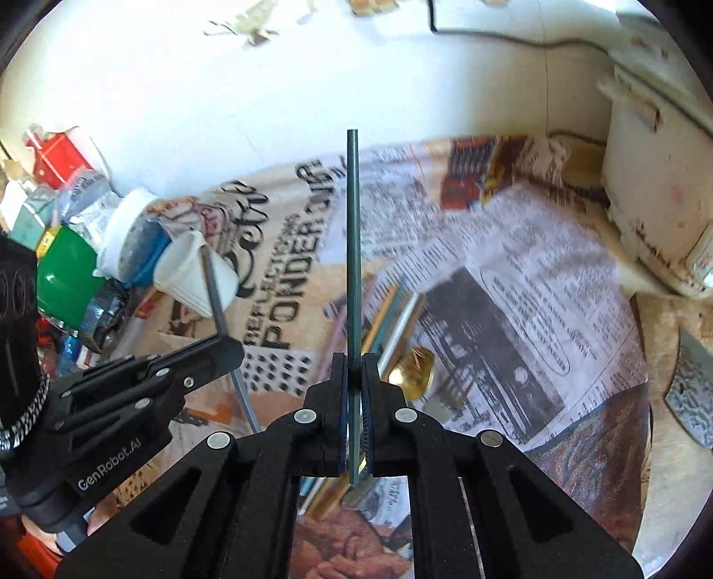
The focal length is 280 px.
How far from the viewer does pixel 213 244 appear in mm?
452

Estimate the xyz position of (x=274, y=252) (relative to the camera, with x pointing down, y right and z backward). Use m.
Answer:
(-0.059, -0.104, -0.374)

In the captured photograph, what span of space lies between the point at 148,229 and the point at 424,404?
537 mm

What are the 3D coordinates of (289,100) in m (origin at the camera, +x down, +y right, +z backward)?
(-0.264, -0.081, -0.301)

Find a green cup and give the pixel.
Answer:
(66, 275)

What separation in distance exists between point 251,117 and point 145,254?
326 millimetres

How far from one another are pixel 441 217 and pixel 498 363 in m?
0.18

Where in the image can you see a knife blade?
[692,391]

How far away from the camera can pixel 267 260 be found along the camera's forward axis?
372 millimetres

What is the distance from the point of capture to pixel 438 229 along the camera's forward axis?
0.981 feet

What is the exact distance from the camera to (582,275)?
206 millimetres

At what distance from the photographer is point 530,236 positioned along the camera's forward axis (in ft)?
0.83

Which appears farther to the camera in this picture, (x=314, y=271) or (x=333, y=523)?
(x=314, y=271)

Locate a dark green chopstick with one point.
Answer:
(353, 231)

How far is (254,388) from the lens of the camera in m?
0.27

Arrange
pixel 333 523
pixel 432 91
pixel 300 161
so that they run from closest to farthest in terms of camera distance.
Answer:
1. pixel 333 523
2. pixel 432 91
3. pixel 300 161

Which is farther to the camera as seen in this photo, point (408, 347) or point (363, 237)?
point (363, 237)

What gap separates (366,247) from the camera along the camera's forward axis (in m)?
0.32

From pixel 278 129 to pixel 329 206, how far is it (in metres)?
0.14

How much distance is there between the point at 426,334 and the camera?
240 millimetres
